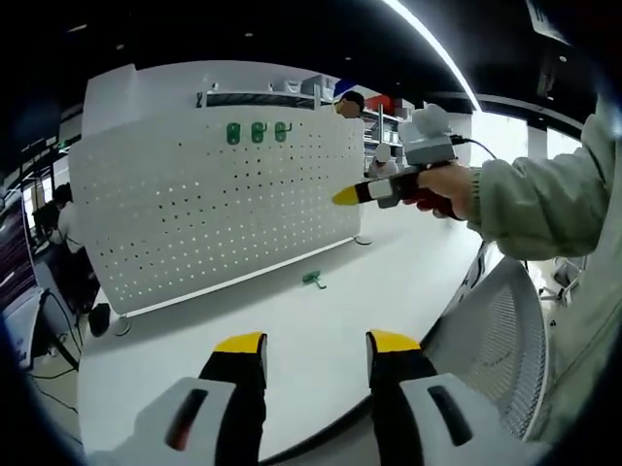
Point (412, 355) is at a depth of 0.077 m.
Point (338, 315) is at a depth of 0.349 m.
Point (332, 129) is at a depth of 0.459 m.
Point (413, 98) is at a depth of 3.798 m.
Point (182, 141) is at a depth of 0.274 m.
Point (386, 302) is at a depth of 0.372 m.
